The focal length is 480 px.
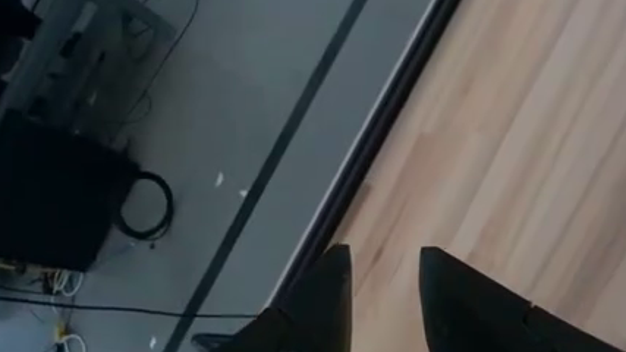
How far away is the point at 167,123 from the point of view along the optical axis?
245.7 centimetres

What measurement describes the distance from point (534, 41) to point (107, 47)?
3.124m

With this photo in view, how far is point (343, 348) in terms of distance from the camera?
0.084m

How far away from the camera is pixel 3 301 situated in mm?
2780

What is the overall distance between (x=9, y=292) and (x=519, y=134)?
2.967m

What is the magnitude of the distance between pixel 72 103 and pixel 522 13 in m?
2.710

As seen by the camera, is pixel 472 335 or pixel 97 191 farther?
pixel 97 191

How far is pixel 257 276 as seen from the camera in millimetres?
1775

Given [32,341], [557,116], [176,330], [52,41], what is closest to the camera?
[557,116]

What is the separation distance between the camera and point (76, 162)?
2213 mm

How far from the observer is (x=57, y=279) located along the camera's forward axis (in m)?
2.459

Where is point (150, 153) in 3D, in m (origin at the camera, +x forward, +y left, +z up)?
(2.454, 0.818, 0.113)

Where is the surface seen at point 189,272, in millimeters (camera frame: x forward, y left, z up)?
(1992, 508, -399)

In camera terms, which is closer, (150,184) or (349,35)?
(349,35)

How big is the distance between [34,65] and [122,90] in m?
0.660

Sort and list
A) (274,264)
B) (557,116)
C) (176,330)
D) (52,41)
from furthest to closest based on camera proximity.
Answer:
(52,41), (176,330), (274,264), (557,116)

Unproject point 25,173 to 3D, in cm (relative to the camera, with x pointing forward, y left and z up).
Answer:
(206.5, 120.8, 0.8)

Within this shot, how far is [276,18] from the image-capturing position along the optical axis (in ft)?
7.373

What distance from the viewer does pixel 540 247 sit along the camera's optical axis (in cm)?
41.7

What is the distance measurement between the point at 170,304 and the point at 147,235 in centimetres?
31.9

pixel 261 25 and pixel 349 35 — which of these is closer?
pixel 349 35

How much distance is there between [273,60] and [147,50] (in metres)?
1.072

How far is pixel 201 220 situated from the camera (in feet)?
6.747
